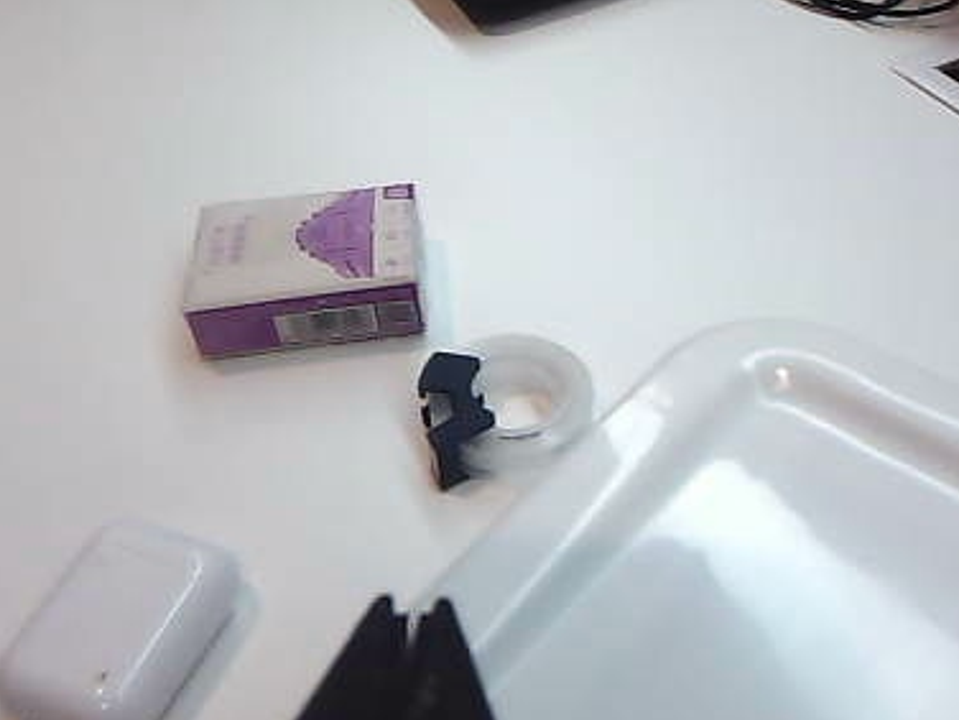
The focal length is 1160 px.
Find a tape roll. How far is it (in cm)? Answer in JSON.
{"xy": [536, 389], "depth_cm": 34.5}
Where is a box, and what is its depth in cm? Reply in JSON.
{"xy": [302, 269], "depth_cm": 36.7}
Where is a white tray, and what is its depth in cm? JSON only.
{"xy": [812, 580], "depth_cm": 29.5}
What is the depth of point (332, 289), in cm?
36.0
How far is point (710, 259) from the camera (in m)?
0.40
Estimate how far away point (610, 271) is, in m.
0.40
